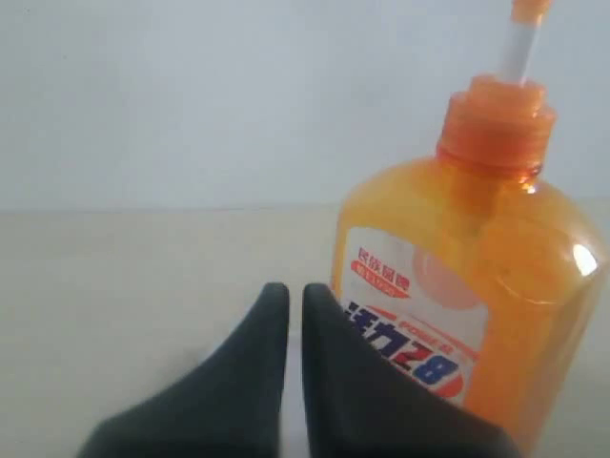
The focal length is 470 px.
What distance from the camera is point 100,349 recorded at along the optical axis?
382 millimetres

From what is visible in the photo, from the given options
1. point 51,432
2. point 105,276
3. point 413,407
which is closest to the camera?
point 413,407

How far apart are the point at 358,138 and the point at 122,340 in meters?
0.362

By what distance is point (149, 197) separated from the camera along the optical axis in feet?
1.940

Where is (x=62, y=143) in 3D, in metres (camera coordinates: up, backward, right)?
(0.074, -0.544, -0.276)

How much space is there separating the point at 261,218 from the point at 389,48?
0.259 m

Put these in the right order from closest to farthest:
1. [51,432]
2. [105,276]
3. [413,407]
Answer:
1. [413,407]
2. [51,432]
3. [105,276]

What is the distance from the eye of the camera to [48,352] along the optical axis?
0.376m

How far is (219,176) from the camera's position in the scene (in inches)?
23.44

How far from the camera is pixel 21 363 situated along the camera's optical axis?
0.365 m

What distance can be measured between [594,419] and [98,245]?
49.1 centimetres

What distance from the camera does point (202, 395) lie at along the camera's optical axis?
0.071 m

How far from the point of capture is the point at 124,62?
1.691 feet

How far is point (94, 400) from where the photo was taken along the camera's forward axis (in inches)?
13.19

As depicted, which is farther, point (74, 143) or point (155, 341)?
point (74, 143)

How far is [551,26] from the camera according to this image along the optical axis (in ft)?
1.820

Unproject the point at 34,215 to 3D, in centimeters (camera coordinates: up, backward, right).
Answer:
(-0.9, -59.1, -33.4)

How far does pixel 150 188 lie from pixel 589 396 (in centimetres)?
49.5

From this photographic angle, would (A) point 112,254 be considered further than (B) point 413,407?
Yes

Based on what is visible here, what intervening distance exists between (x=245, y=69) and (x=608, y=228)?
0.498 meters

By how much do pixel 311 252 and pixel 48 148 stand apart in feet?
1.065

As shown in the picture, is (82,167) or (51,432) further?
(82,167)

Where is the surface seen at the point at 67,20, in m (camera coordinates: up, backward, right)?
(0.192, -0.487, -0.242)
